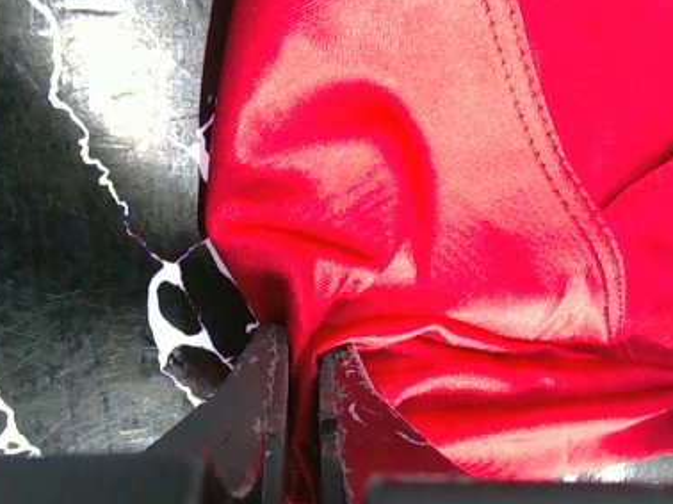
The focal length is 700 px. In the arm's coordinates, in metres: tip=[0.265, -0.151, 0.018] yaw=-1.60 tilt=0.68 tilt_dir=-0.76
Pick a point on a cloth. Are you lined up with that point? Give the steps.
Cloth: pixel (552, 98)
Where the gripper would land, going straight down: (310, 345)
Gap right in the picture ≈ 0.066 m
Gap up in the picture ≈ 0.048 m
Picture right, in the arm's axes = (cos(yaw), sin(yaw)) = (cos(-1.60), sin(-1.60)) = (-0.029, -1.000)
Picture up, in the arm's axes = (-sin(yaw), cos(yaw)) = (1.000, -0.029)
Move = gap right × picture right + gap up × picture up = 0.066 × (-0.029, -1.000) + 0.048 × (1.000, -0.029) = (0.046, -0.067) m
New position = tip + move = (0.265, -0.151) + (0.046, -0.067) = (0.311, -0.218) m
Length of the move = √(0.046² + (-0.067)²) = 0.081 m
Lined up (within 0.02 m)? 0.081 ≥ 0.02, so no
